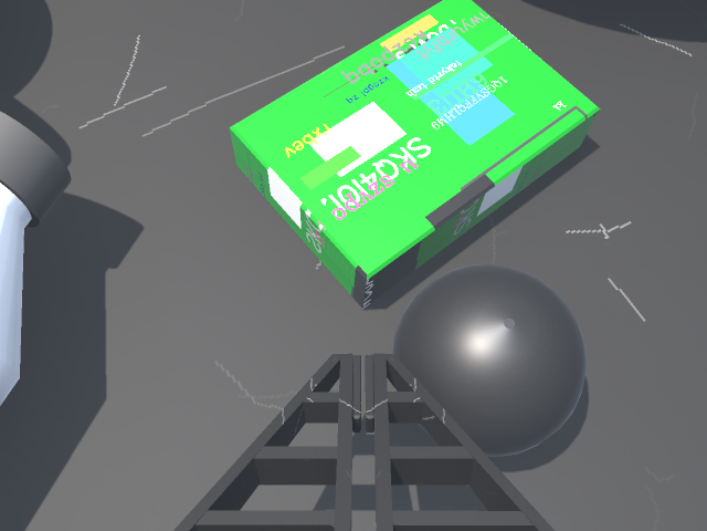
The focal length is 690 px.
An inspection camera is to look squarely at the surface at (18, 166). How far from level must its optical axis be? 38 deg.
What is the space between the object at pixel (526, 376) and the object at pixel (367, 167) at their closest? 0.5 inches.
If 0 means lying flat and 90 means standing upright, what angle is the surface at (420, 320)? 52 deg.
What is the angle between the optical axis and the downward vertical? 27 deg.
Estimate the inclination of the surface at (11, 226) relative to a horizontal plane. 81 deg.
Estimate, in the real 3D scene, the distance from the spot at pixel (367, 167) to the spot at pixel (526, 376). 2.8 inches.
